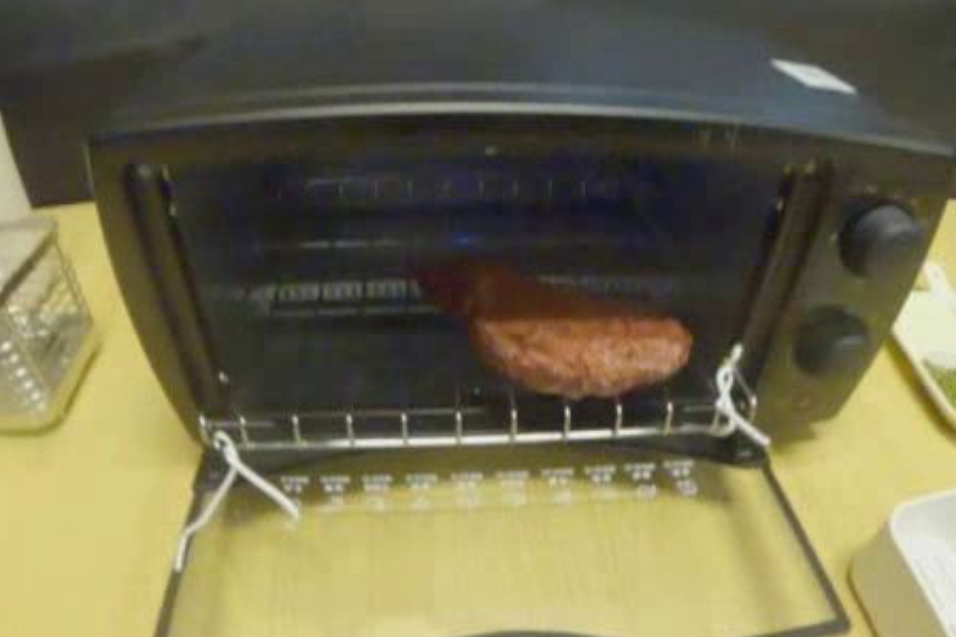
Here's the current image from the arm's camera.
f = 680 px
Along the viewing direction, how far away is the food near 573,344? A rough figure will do.
approximately 30 centimeters
What's the overall length of the food near 573,344? A rough figure will do.
approximately 12 centimeters
